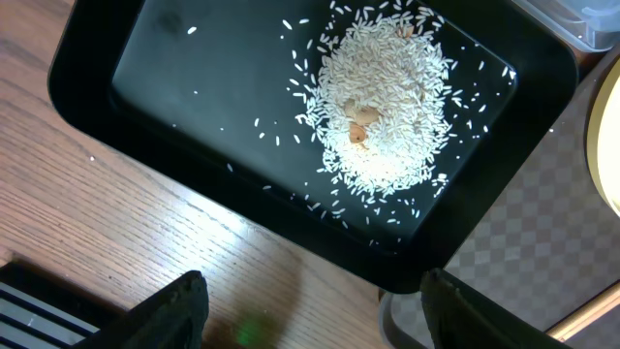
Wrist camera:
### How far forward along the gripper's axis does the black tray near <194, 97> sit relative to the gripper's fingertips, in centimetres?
14.8

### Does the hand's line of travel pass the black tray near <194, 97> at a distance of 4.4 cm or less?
nope

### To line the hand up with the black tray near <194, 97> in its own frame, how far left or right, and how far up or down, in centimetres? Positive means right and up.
[-8.2, 2.5]

